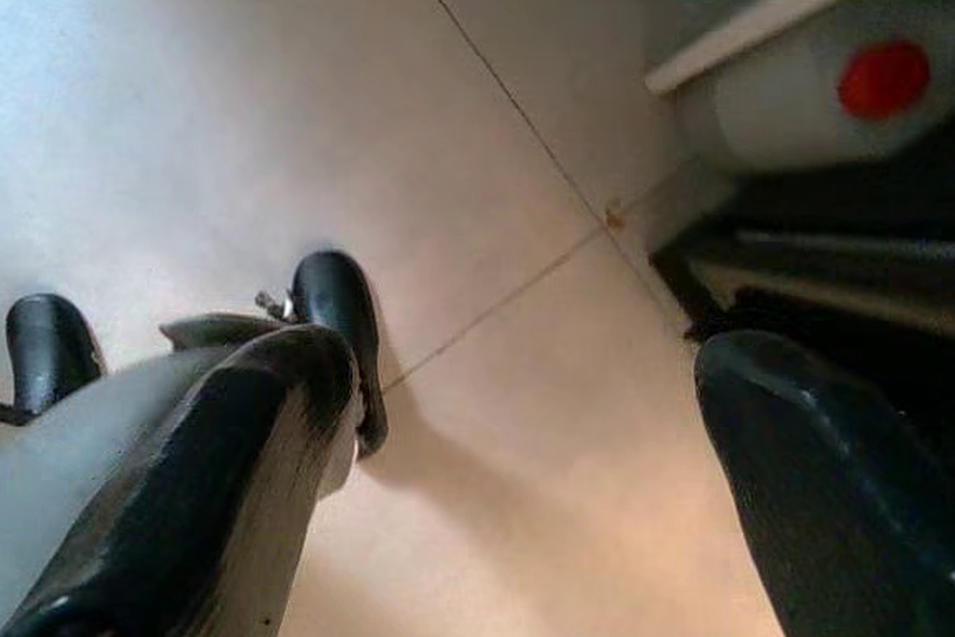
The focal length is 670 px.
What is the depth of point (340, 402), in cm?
10.3
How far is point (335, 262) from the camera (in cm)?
60.7
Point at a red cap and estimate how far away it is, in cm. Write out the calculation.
Location: (884, 80)
Opposite edges: (869, 49), (898, 114)
Size in the image = √((898 - 869)² + (114 - 49)²) = 71 px
Actual size ≈ 4.4 cm
Distance = focal length · actual size / size in the image = 670 · 4.4 / 71 = 41.5 cm
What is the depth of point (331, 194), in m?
0.612
